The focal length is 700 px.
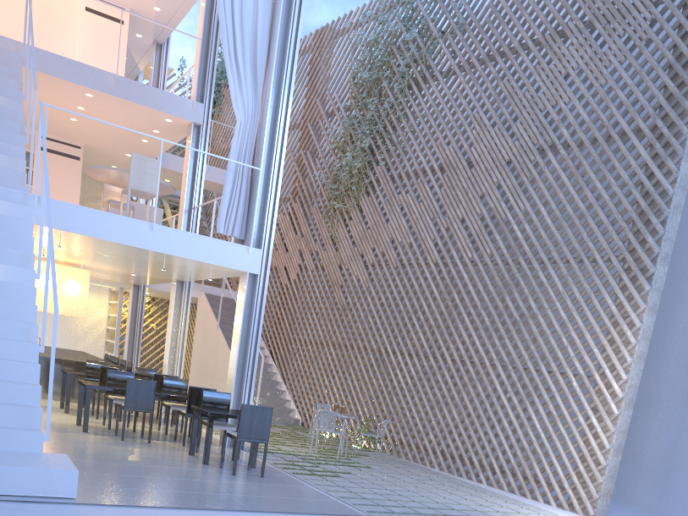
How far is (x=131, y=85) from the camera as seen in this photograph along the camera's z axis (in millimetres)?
6672

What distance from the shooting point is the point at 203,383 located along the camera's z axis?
27.4 ft

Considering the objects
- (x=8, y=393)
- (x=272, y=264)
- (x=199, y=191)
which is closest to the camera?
(x=8, y=393)

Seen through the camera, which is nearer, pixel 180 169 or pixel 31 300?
pixel 31 300

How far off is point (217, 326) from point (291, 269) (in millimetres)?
1074

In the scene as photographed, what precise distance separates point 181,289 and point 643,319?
4064 millimetres

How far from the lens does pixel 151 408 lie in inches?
180

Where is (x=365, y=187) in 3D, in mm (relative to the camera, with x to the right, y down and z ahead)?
(206, -624, 7463)

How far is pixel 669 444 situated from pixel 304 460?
276 centimetres

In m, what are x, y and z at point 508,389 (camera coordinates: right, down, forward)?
(1.23, 0.94, 5.22)

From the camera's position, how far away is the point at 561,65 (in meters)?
5.64

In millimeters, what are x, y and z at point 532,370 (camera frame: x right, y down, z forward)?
(1363, 772, 5084)

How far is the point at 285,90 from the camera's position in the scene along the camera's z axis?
5.28 meters

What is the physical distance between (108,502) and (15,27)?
6.00 metres

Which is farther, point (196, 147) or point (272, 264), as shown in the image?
point (272, 264)

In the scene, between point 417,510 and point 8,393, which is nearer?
point 8,393

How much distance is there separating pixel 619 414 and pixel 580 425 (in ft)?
0.89

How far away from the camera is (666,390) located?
5.31 metres

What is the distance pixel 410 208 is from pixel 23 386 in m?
4.15

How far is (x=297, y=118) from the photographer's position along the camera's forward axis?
29.1 ft

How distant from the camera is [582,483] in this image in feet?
15.0

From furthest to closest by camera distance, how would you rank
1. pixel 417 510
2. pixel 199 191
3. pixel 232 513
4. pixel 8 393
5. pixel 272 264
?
pixel 272 264
pixel 199 191
pixel 417 510
pixel 8 393
pixel 232 513

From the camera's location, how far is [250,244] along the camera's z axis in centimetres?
507
